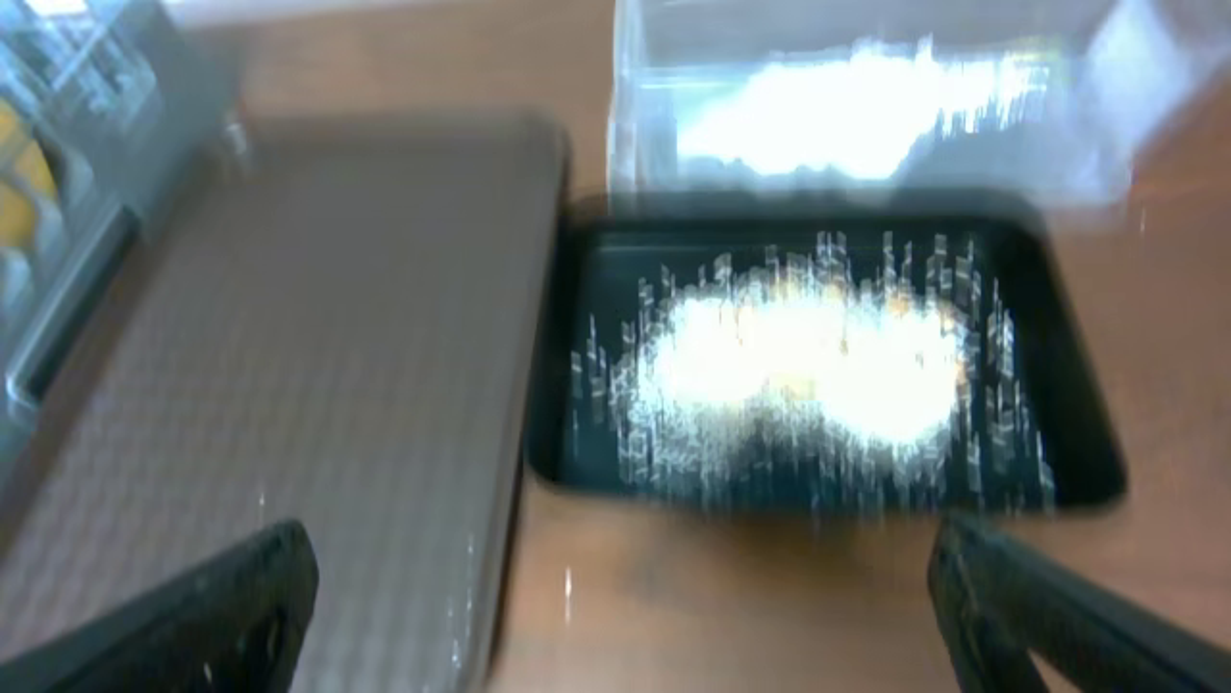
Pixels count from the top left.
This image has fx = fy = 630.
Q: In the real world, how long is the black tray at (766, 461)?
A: 0.280 m
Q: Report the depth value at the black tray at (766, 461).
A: 0.328 m
